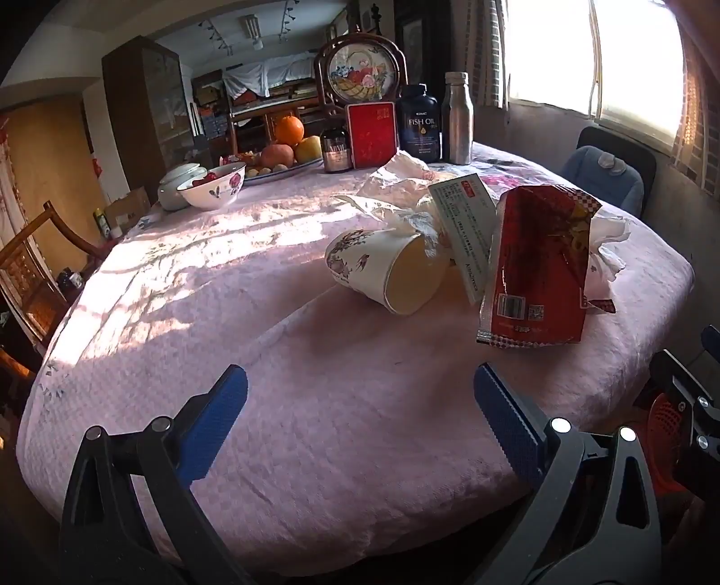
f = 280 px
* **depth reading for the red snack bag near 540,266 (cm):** 14.7
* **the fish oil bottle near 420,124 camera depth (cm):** 48.4
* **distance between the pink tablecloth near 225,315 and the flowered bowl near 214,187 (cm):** 32.3
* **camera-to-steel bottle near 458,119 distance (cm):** 48.5
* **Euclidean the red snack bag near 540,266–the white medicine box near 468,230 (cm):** 6.2
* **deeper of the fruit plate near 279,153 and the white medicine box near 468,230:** fruit plate
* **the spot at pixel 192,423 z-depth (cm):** 6.7
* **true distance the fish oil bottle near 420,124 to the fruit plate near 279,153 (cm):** 31.4
